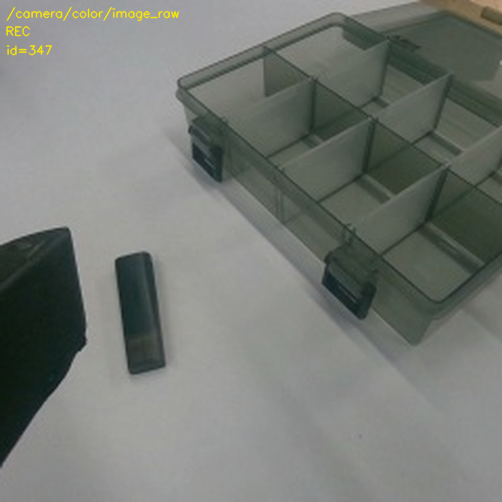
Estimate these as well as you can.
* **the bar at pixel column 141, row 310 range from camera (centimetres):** 21
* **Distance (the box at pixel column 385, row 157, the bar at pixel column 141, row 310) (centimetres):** 15
